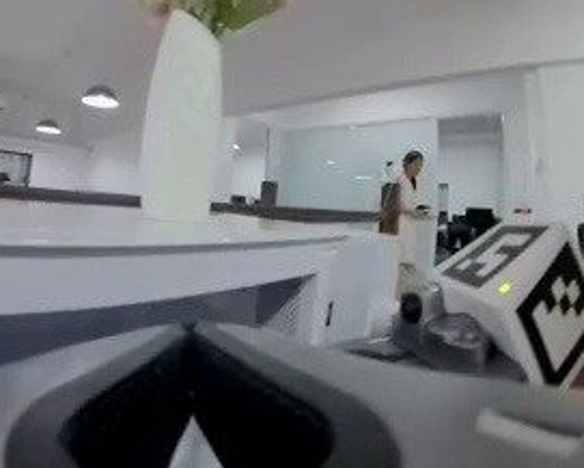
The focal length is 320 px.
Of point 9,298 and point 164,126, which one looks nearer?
point 9,298

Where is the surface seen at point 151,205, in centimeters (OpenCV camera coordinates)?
(-11.1, -2.0, 24.4)

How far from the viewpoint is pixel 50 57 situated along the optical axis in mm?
3813

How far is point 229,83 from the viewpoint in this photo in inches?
149.00

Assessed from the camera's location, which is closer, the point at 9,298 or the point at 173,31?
the point at 9,298

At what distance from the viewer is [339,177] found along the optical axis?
523.1cm

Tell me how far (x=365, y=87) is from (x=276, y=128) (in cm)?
278.8

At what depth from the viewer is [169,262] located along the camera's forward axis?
156 millimetres

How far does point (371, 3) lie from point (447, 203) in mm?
4333

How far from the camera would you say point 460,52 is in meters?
2.455

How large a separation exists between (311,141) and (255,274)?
5.423 m

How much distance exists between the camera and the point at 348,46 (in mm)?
2955

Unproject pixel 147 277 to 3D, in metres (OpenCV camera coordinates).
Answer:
(-0.068, 0.023, 0.147)

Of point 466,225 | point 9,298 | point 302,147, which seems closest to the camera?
point 9,298

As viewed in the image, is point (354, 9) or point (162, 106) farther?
point (354, 9)

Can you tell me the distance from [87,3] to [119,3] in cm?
44.8

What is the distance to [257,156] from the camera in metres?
5.552

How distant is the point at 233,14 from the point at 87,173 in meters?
6.905

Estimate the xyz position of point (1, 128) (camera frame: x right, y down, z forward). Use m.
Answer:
(-5.394, -1.854, 4.238)

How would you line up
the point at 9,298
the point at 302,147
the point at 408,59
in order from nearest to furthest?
1. the point at 9,298
2. the point at 408,59
3. the point at 302,147

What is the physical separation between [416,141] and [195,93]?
4894 mm

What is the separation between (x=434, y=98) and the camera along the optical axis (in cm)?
398.7

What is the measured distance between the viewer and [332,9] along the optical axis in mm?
2957
